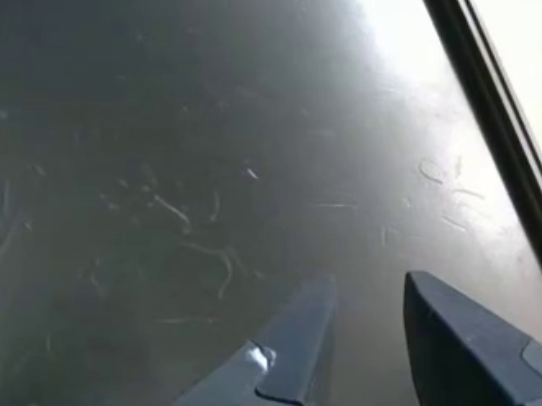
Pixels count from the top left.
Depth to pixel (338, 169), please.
0.347 m

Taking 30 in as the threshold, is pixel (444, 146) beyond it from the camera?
no

